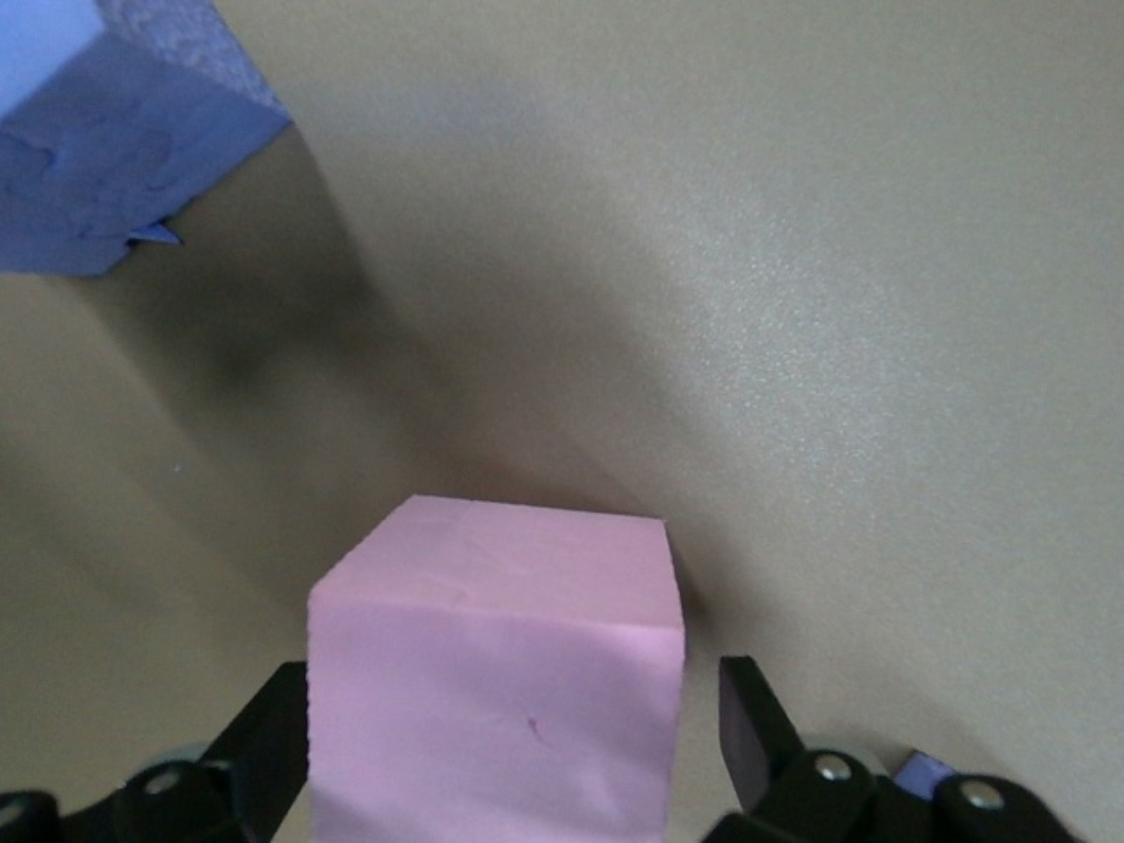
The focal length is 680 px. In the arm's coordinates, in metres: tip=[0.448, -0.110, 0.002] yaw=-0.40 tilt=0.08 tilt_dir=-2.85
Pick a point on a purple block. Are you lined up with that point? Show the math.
Purple block: pixel (134, 100)
Spot straight below the gripper: (521, 671)
Error right in the picture ≈ -0.059 m
Error up in the picture ≈ 0.123 m
Picture right, in the arm's axes = (cos(yaw), sin(yaw)) = (cos(-0.40), sin(-0.40)) = (0.921, -0.389)
Picture up, in the arm's axes = (-sin(yaw), cos(yaw)) = (0.389, 0.921)
Move = error right × picture right + error up × picture up = -0.059 × (0.921, -0.389) + 0.123 × (0.389, 0.921) = (-0.006, 0.136) m
Goal = tip + move = (0.448, -0.110) + (-0.006, 0.136) = (0.442, 0.026) m
Distance to move = √((-0.006)² + 0.136²) = 0.136 m
Lined up (within 0.02 m)? 0.136 ≥ 0.02, so no
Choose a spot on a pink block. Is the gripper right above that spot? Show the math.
Pink block: pixel (497, 641)
Spot straight below the gripper: (521, 671)
Error right in the picture ≈ 0.004 m
Error up in the picture ≈ 0.034 m
Picture right, in the arm's axes = (cos(yaw), sin(yaw)) = (cos(-0.40), sin(-0.40)) = (0.921, -0.389)
Picture up, in the arm's axes = (-sin(yaw), cos(yaw)) = (0.389, 0.921)
Move = error right × picture right + error up × picture up = 0.004 × (0.921, -0.389) + 0.034 × (0.389, 0.921) = (0.017, 0.030) m
Goal = tip + move = (0.448, -0.110) + (0.017, 0.030) = (0.465, -0.080) m
Distance to move = √(0.017² + 0.030²) = 0.034 m
Lined up (within 0.02 m)? 0.034 ≥ 0.02, so no
